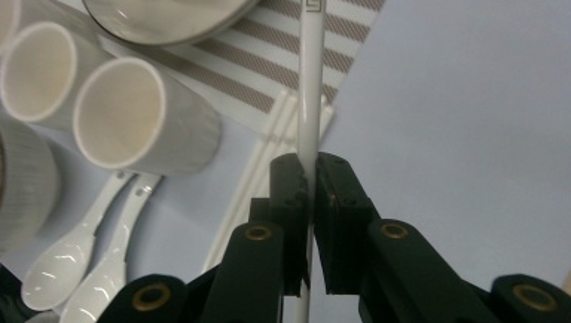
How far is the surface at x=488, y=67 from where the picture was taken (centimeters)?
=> 19.0 cm
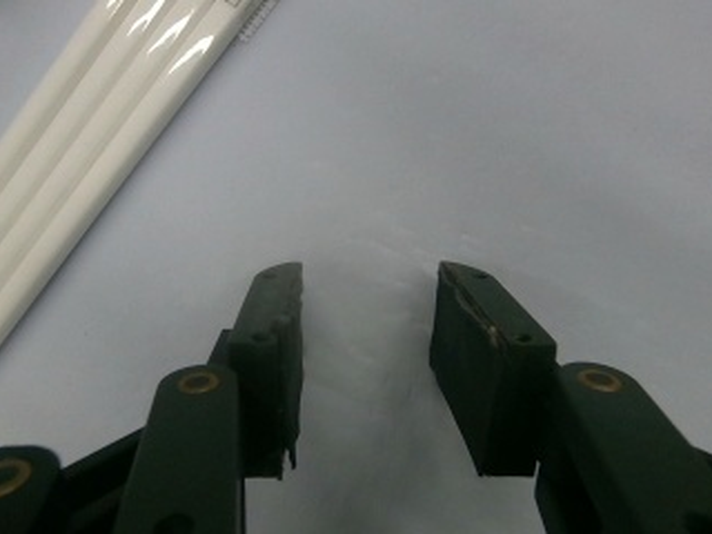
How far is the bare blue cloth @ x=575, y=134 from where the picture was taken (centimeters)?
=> 12.0 cm
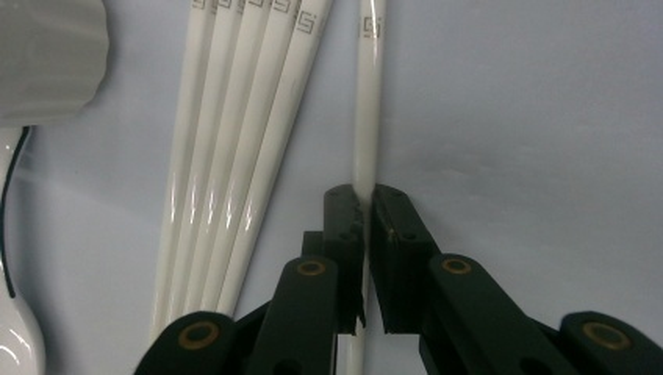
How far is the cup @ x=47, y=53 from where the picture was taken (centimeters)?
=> 8.9 cm
